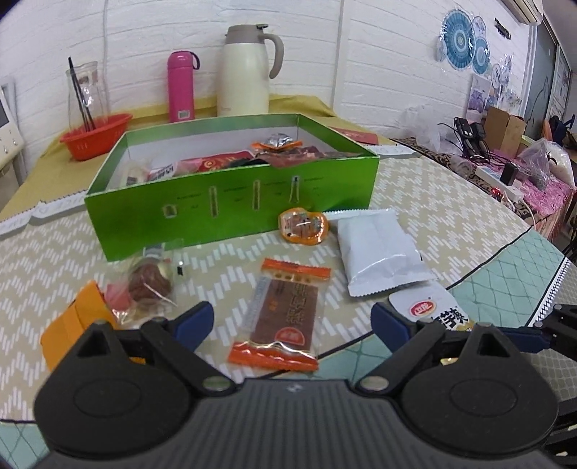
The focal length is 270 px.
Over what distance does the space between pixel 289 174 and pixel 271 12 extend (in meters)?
0.646

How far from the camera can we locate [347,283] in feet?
0.697

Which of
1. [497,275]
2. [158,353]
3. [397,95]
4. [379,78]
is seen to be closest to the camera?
[158,353]

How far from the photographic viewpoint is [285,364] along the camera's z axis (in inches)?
5.91

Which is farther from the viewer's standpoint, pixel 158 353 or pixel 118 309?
pixel 118 309

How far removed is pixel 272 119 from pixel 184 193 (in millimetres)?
253

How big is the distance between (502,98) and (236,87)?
66.42 inches

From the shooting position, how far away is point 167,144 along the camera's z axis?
1.132 ft

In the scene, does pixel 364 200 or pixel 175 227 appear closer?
pixel 175 227

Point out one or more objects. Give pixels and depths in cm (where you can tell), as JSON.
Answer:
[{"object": "clear-wrapped brown snack", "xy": [150, 283]}, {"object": "glass carafe", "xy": [85, 94]}, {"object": "white pouch", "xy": [382, 249], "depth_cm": 21.1}, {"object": "pink bottle", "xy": [180, 87], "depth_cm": 51.2}, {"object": "green open box", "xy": [231, 202], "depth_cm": 22.2}, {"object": "red basket", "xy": [96, 135], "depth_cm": 39.2}]

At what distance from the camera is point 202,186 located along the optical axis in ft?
0.662

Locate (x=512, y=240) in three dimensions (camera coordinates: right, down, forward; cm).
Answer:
(30.2, 0.1, 28.9)

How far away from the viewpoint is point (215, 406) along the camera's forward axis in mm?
48

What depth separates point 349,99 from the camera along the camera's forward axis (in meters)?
0.809

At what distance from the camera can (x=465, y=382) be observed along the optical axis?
51 mm

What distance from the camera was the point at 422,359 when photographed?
0.069 metres

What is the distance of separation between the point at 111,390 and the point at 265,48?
686mm

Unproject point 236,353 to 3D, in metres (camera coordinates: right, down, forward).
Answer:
(-0.038, 0.070, 0.153)
